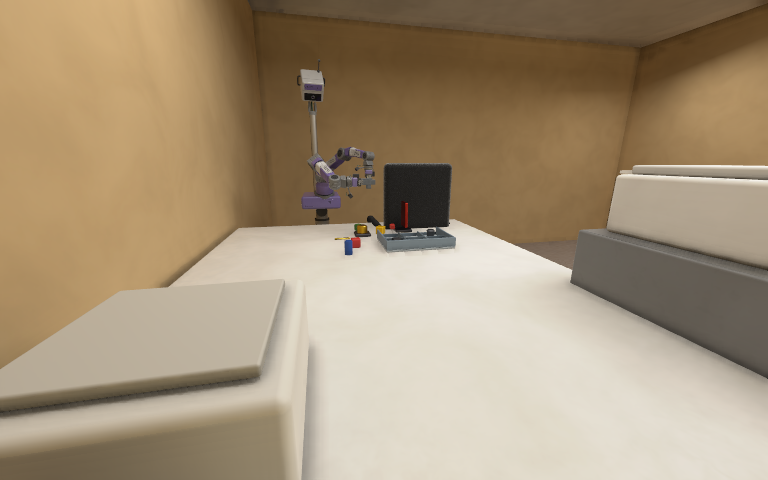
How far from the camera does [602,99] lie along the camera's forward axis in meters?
4.17

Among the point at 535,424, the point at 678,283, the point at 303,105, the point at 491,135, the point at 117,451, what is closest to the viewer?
the point at 117,451

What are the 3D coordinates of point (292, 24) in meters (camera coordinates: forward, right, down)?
(3.195, -0.980, -2.308)

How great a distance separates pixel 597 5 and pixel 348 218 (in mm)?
3430

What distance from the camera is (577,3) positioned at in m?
2.95

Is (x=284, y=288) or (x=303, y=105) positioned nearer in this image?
(x=284, y=288)

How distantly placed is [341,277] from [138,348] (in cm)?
80.1

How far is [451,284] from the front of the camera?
1132 mm

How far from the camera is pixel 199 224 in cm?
148.5

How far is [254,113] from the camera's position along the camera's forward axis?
116.01 inches

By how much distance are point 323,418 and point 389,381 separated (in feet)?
0.51

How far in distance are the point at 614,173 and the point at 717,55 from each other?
1605mm

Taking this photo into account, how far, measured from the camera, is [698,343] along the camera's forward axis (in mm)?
760

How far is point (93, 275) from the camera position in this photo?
78.7 cm

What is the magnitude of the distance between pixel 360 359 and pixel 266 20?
3.75 meters

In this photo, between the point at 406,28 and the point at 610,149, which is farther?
the point at 610,149

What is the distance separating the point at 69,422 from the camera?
321mm

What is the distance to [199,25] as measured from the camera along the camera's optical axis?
5.327 ft

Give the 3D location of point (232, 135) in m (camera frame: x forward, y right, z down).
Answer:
(2.143, -1.088, -0.751)

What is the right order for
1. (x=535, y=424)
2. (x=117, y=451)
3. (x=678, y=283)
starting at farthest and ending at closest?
(x=678, y=283) > (x=535, y=424) > (x=117, y=451)

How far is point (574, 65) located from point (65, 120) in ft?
16.56

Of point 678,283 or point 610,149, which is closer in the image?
point 678,283

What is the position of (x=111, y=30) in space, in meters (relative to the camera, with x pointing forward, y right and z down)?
(0.909, -0.830, -0.638)
